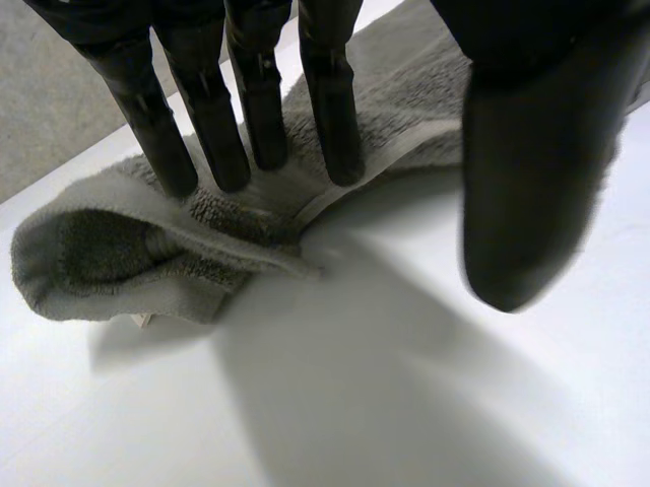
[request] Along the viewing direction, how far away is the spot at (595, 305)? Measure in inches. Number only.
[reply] 7.7
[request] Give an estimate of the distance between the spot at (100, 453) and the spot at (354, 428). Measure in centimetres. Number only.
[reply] 15.0
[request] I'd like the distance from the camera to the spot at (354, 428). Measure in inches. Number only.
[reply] 7.4
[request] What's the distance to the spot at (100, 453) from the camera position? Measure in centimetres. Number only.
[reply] 22.4
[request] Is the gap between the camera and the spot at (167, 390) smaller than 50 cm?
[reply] Yes.
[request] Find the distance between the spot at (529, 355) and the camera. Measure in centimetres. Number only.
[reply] 18.7
